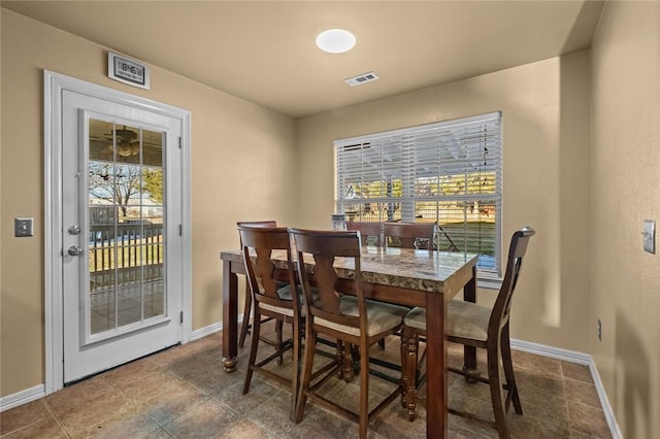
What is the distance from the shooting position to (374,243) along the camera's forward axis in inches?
133

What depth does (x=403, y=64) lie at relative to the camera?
2588 millimetres

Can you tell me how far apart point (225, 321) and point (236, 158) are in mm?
1795

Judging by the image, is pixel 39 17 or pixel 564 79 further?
pixel 564 79

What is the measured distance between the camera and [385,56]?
246cm

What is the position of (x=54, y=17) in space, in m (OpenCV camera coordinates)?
(-1.79, -1.32, 1.96)

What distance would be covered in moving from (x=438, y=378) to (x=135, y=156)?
2.71m

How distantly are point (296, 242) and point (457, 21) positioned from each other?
1.82m

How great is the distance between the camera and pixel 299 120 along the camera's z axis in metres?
4.12

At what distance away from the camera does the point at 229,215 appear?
3.26 meters

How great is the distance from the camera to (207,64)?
2586 millimetres

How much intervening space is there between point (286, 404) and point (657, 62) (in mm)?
2439

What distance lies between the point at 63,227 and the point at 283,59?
2.06 m

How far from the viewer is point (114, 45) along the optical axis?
2.29m

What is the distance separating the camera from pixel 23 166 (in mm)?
1943

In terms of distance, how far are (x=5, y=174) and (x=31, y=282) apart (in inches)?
27.7

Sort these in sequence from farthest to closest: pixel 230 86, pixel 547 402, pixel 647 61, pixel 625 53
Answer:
pixel 230 86 → pixel 547 402 → pixel 625 53 → pixel 647 61

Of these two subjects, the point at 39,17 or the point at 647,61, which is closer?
the point at 647,61

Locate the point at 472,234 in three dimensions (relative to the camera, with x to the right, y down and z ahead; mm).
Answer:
(1394, 146, 2938)

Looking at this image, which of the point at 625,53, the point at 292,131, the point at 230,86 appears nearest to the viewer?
the point at 625,53

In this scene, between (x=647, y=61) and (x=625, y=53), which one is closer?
(x=647, y=61)

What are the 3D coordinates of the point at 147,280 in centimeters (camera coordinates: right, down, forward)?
(-157, 53, 260)

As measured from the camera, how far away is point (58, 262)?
2.07m
